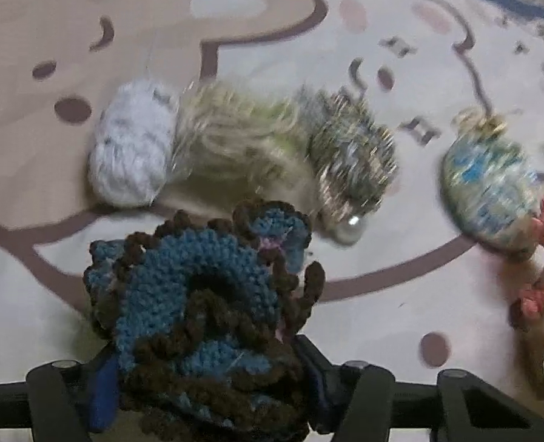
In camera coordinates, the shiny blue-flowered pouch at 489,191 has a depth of 276 millimeters.
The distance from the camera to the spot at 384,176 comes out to 251 millimeters.
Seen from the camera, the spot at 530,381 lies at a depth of 244 millimeters.
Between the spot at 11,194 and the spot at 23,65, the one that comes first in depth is the spot at 11,194.
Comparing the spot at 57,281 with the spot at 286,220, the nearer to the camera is the spot at 286,220.
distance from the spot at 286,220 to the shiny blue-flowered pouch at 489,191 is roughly 188 millimeters
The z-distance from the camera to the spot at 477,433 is 71 millimeters.
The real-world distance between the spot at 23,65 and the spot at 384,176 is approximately 256 millimeters.
